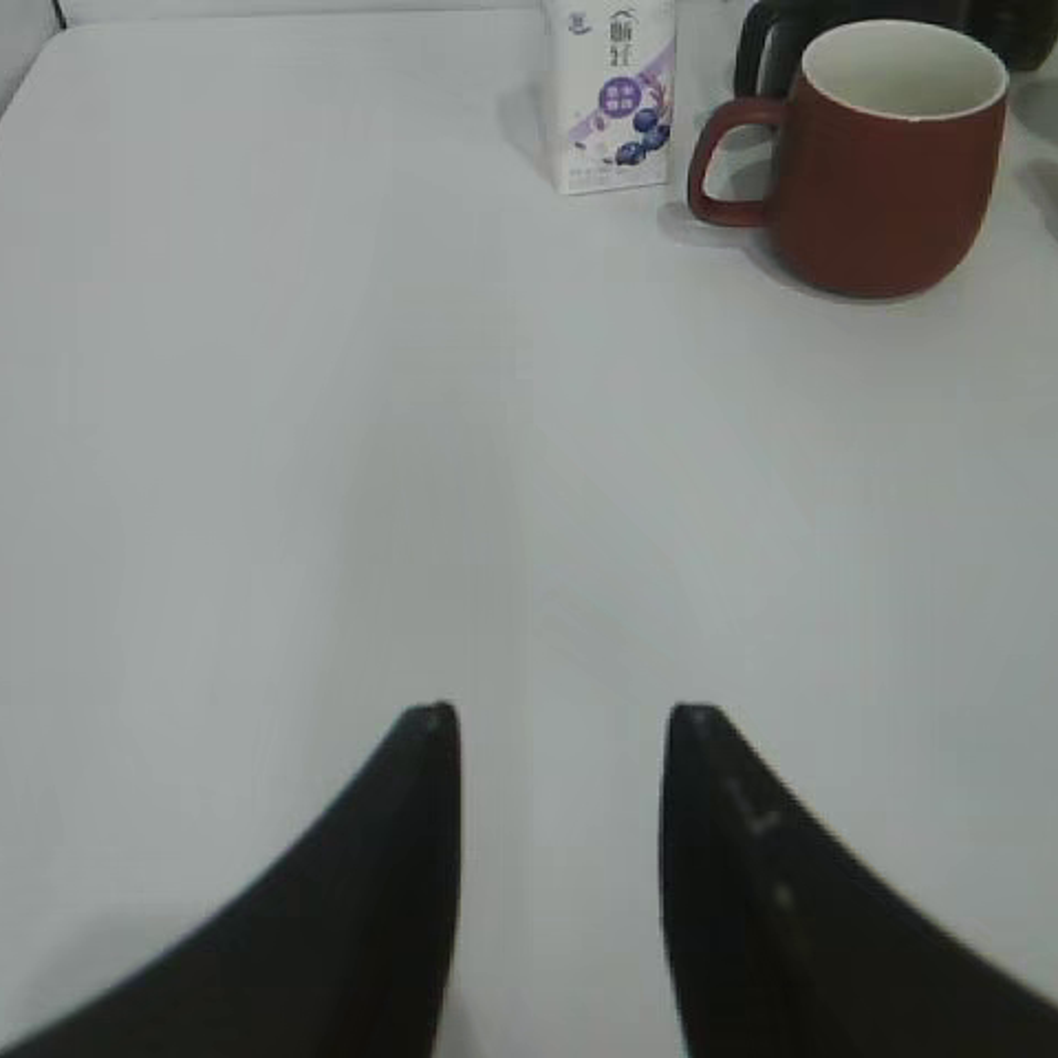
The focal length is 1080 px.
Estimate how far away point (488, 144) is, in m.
0.544
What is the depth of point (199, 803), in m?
0.309
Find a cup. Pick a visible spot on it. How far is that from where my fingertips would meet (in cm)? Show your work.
Where the fingertips would meet: at (558, 811), depth ≈ 12.0 cm
Cup: at (889, 122), depth ≈ 38.9 cm
Ahead = object depth - fingertip depth = 38.9 - 12.0 = 26.9 cm
Right of the fingertips ≈ 12.4 cm
Down from the fingertips ≈ -16.7 cm
Distance = sqrt(ahead^2 + right^2 + down^2) = sqrt(26.9^2 + 12.4^2 + (-16.7)^2) = 34.0 cm
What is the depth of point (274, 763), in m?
0.316
